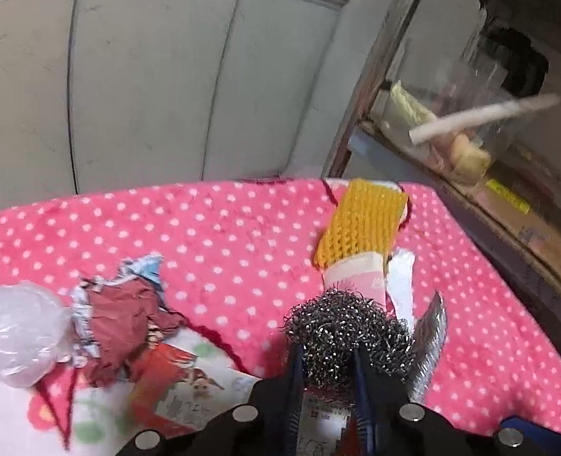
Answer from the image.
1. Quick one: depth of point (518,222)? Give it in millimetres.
Close to 380 millimetres.
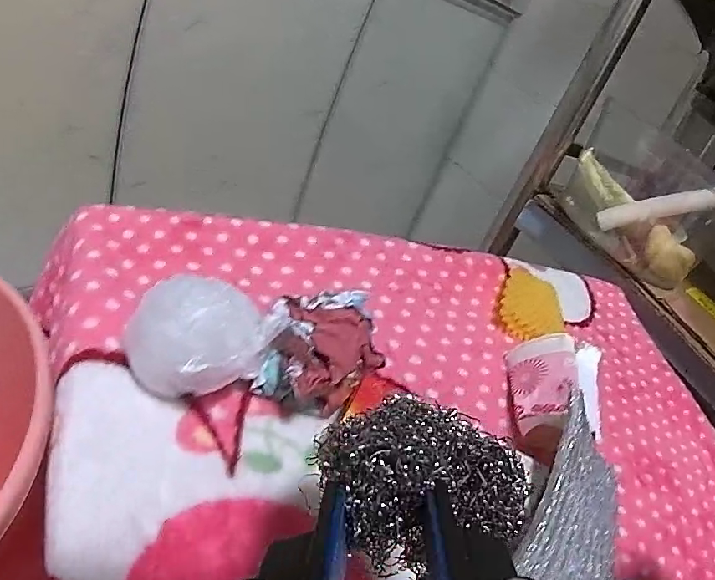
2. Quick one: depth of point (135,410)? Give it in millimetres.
Close to 217 millimetres.
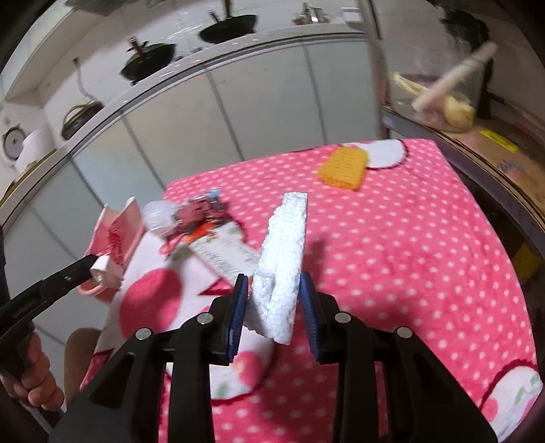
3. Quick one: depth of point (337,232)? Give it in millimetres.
Close to 222 millimetres.
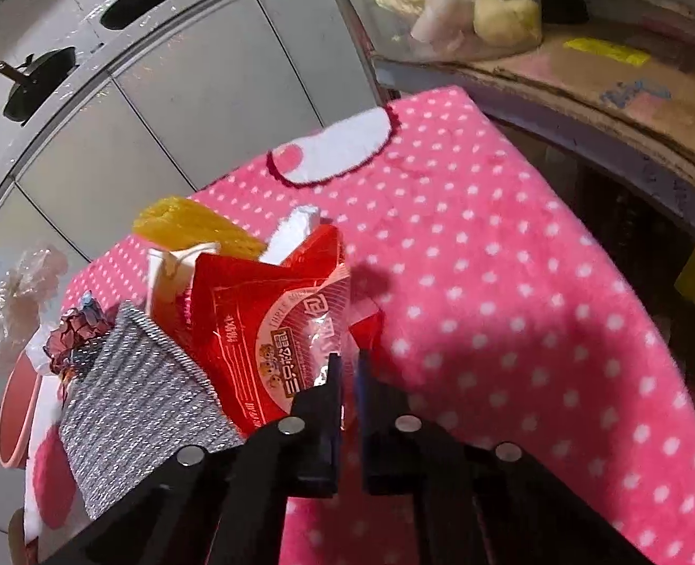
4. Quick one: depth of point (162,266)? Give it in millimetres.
Close to 143 millimetres.
